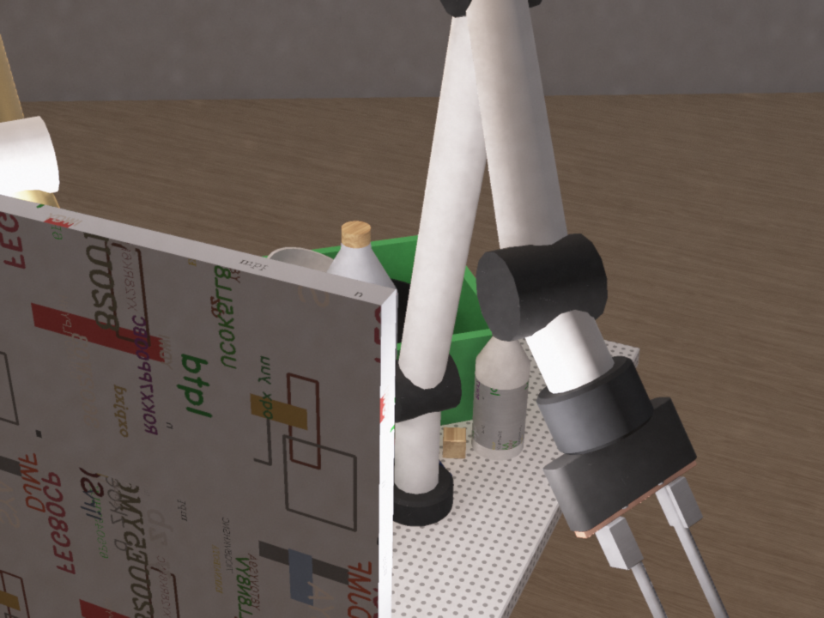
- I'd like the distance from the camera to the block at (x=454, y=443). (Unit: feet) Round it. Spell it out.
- Five feet
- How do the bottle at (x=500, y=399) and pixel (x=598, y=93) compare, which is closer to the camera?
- The bottle at (x=500, y=399)
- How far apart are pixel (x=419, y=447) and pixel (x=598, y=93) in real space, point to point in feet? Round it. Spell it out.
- Twelve feet
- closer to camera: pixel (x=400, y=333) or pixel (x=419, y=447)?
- Pixel (x=419, y=447)
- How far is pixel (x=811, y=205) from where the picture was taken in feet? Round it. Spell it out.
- Thirteen feet
